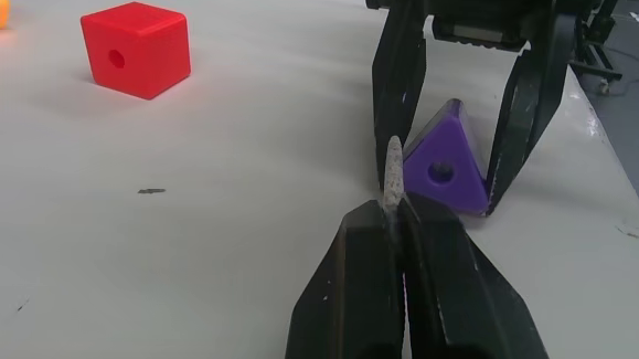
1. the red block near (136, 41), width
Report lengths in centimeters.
4 centimeters.
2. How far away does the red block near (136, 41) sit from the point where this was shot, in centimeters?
17 centimeters.
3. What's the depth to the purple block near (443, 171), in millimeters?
140 millimeters.
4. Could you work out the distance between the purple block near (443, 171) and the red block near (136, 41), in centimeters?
13 centimeters.
